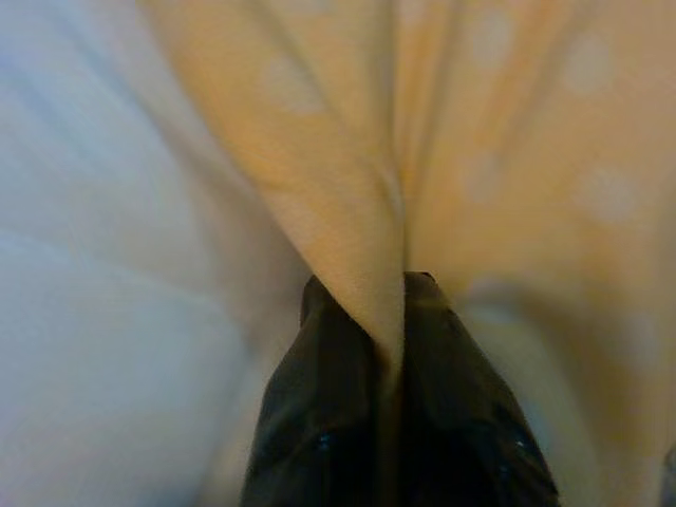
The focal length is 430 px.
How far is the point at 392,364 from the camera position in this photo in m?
0.06

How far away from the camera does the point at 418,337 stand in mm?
62

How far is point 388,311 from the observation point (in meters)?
0.07

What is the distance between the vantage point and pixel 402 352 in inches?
2.44

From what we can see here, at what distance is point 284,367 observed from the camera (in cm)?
6.1

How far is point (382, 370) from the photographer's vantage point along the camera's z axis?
6.3 cm

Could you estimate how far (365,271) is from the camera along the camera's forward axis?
0.06 m

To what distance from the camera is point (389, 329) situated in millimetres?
64
